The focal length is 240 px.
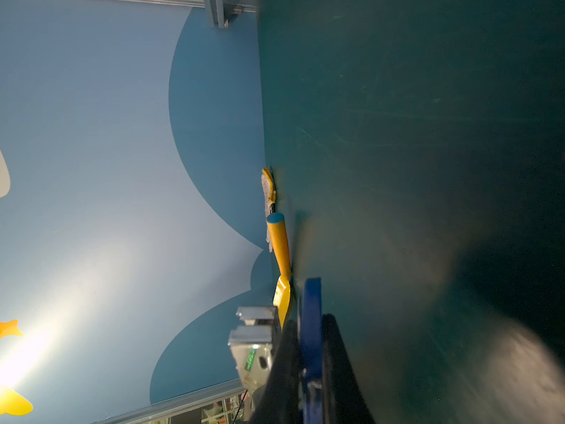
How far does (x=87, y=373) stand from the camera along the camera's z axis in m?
0.727

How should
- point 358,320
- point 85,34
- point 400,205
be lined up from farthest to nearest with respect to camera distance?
point 85,34 → point 358,320 → point 400,205

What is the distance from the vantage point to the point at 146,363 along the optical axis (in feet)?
2.487

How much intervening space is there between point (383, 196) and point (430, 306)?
51mm

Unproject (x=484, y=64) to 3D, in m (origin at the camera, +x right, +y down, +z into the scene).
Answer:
(0.059, -0.040, 0.061)

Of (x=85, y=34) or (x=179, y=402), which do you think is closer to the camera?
(x=85, y=34)

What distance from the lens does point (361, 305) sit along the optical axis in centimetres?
15.9

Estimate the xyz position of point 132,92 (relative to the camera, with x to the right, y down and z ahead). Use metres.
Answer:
(-0.310, -0.236, 0.511)

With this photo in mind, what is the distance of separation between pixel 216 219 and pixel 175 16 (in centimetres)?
42.1

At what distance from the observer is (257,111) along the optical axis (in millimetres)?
563

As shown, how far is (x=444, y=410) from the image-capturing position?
0.321 feet

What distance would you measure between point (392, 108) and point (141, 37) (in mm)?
575

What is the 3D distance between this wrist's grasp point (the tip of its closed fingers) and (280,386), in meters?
0.030

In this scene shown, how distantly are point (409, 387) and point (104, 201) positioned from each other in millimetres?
660

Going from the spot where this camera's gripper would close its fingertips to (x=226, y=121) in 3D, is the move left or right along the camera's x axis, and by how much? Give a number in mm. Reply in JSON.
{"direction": "left", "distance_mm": 137}

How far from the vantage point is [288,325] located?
91mm

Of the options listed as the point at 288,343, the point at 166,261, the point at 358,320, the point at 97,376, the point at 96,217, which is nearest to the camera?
the point at 288,343

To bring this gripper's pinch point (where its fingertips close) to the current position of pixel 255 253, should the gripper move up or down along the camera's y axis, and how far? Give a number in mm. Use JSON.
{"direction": "down", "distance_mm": 64}

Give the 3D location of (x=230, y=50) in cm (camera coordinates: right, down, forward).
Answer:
(-11.2, -33.2, 51.1)

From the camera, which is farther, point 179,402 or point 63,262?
point 179,402

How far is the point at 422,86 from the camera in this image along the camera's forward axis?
0.276 feet

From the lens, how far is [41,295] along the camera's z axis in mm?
627

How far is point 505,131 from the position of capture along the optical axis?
5.9 centimetres

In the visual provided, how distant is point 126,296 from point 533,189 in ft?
2.612

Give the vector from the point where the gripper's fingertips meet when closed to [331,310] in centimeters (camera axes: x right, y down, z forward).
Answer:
(3.8, 4.0, 12.4)

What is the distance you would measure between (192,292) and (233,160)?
1.209 feet

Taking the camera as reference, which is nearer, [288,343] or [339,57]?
[288,343]
